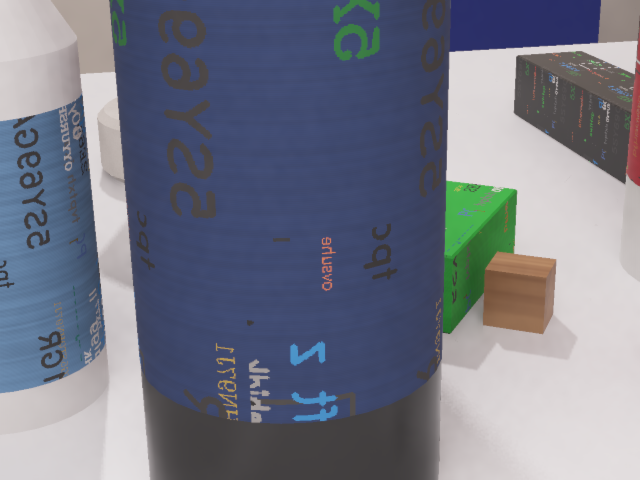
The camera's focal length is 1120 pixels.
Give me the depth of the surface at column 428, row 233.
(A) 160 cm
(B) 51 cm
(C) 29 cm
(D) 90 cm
C

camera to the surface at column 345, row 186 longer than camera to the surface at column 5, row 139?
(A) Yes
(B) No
B

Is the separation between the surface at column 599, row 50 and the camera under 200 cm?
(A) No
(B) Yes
B

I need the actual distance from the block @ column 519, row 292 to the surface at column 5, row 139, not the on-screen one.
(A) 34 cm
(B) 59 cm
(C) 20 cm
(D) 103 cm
C

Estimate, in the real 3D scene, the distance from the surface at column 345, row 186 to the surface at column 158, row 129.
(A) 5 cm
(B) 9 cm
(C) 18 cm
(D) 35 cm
A

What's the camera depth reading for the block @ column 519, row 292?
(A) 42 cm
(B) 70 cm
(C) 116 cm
A

